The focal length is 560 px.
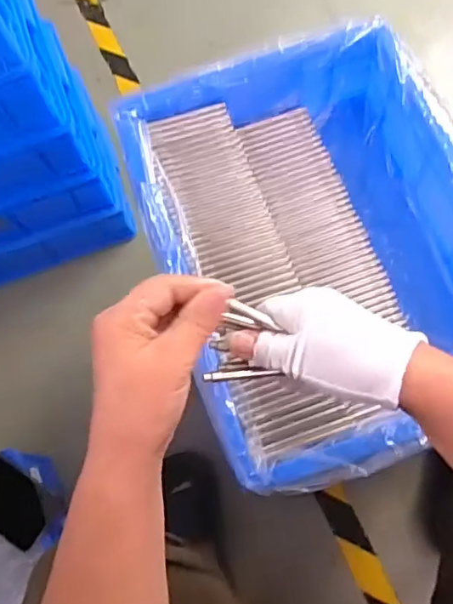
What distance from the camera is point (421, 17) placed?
1128 millimetres

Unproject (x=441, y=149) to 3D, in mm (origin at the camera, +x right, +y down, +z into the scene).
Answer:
(211, -150, 530)

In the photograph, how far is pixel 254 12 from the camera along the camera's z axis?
3.523 feet

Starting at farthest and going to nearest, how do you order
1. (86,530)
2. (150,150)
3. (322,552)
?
(322,552) > (150,150) > (86,530)

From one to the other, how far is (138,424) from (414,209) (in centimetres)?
42.1

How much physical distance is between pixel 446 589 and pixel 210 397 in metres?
0.26

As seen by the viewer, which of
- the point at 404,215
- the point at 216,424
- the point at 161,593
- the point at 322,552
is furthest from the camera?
the point at 322,552

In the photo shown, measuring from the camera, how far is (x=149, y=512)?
1.123ft

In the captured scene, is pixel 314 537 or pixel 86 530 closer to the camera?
pixel 86 530

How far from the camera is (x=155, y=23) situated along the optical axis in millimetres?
1104

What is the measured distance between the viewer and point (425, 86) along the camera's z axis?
546 mm

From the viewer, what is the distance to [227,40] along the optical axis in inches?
43.01

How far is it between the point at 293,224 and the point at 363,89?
0.620 feet

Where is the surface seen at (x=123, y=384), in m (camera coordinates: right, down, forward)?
(-0.057, 0.047, 0.322)

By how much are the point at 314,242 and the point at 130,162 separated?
0.676ft

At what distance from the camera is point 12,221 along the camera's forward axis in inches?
34.07

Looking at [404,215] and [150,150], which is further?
[404,215]

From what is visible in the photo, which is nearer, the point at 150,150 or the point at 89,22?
the point at 150,150

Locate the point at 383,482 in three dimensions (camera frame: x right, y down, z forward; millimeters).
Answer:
(234, 267, 805)

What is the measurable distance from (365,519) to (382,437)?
415 millimetres

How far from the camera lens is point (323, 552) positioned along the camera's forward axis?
31.34 inches

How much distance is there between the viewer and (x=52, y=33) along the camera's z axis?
814 millimetres

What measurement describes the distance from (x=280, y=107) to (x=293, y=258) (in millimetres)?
187
